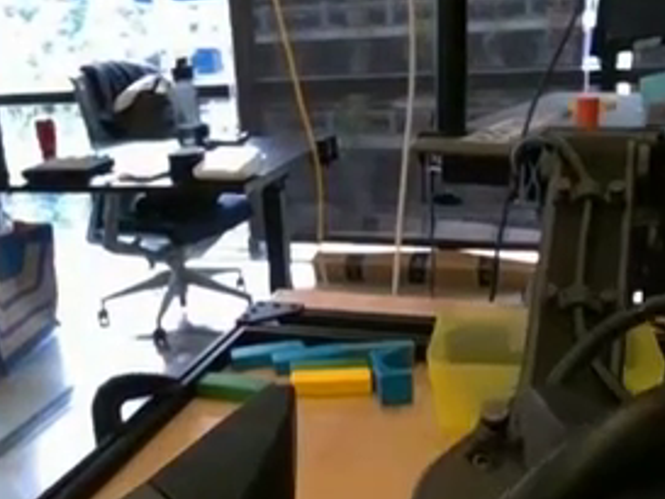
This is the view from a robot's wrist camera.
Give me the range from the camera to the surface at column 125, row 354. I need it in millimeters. 3054 millimeters.
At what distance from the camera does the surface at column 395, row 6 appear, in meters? 3.406 meters.
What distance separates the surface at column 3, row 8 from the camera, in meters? 3.854 meters.
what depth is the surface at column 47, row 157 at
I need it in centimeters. 268.0 centimeters.
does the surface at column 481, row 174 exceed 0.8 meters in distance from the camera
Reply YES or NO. YES.
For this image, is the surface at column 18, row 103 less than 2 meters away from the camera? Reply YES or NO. NO.
